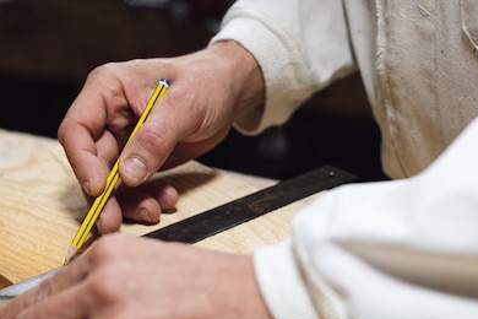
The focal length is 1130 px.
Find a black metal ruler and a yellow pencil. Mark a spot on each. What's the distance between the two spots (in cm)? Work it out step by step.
Black metal ruler: at (210, 221), depth ≈ 73.1 cm
Yellow pencil: at (110, 179), depth ≈ 72.5 cm
Gap across the image ≈ 6.9 cm
Depth gap = 73.1 - 72.5 = 0.6 cm
Distance = √(gap across the image² + depth gap²) = √(6.9² + 0.6²) = 6.9 cm
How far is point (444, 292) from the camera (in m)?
0.557
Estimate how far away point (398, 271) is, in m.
0.557
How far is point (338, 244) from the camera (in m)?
0.561
